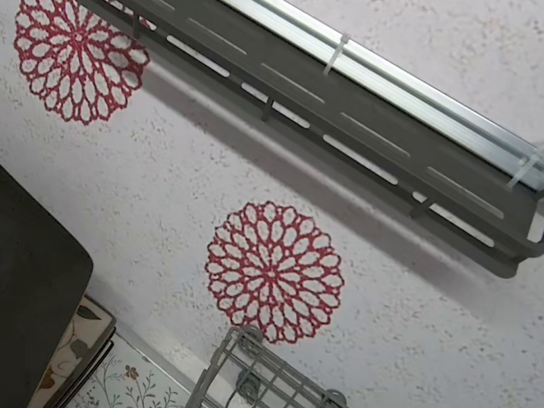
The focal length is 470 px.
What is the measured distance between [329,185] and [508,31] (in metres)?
0.214

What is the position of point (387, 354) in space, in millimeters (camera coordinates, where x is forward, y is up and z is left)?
(574, -161, -126)

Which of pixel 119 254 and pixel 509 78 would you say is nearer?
pixel 509 78

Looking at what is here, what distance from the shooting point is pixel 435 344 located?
0.560 meters

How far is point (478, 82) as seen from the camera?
489 millimetres

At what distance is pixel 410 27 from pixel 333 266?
0.831 ft

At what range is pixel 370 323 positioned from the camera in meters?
0.571

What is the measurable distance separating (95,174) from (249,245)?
9.05 inches

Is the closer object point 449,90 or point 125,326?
point 449,90

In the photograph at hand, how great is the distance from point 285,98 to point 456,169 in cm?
17.5

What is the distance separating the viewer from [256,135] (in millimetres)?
551

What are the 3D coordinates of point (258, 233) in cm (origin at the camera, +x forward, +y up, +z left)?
(57.8, -3.4, 2.2)

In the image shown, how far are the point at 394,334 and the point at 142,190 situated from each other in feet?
1.133

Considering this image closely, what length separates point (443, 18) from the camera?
18.97 inches

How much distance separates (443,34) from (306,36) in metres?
0.129

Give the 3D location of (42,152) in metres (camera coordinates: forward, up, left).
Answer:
(0.617, 0.070, 0.329)

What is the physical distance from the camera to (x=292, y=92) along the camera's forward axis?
15.82 inches

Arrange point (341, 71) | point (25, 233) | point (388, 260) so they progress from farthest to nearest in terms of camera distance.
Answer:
point (388, 260), point (341, 71), point (25, 233)

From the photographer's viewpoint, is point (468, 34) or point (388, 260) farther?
point (388, 260)

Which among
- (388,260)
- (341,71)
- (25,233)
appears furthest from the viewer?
(388,260)

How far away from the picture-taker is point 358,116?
46.1 cm

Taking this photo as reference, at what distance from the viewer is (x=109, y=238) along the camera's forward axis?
0.624 meters

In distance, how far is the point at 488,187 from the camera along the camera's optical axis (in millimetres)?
460
